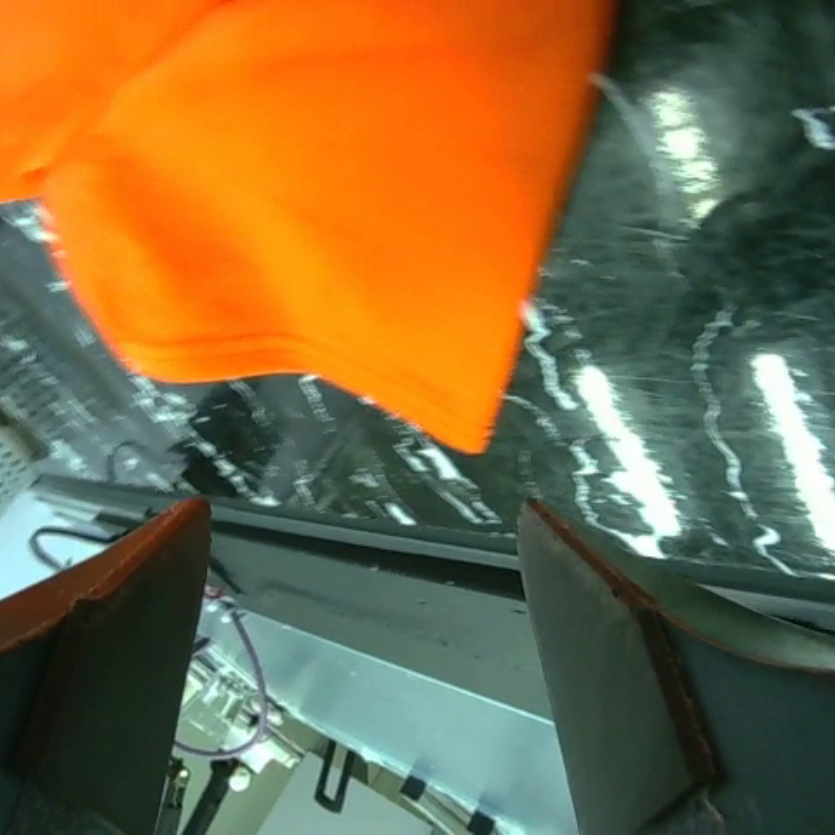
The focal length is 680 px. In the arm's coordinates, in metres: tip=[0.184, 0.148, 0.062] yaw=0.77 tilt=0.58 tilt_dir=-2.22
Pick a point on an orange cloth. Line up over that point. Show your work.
Orange cloth: at (284, 183)
Spot straight below the gripper: (476, 355)
Error right in the image ≈ -0.052 m
Error up in the image ≈ 0.035 m
Image right, in the arm's axes = (cos(yaw), sin(yaw)) = (cos(0.77), sin(0.77)) = (0.718, 0.696)
Image up, in the arm's axes = (-sin(yaw), cos(yaw)) = (-0.696, 0.718)
Move = error right · image right + error up · image up = -0.052 · (0.718, 0.696) + 0.035 · (-0.696, 0.718) = (-0.062, -0.011) m
Goal = tip + move = (0.184, 0.148) + (-0.062, -0.011) = (0.122, 0.137) m
Length of the move = √((-0.062)² + (-0.011)²) = 0.063 m
Lined up before the move (within 0.02 m)? 0.063 ≥ 0.02, so no
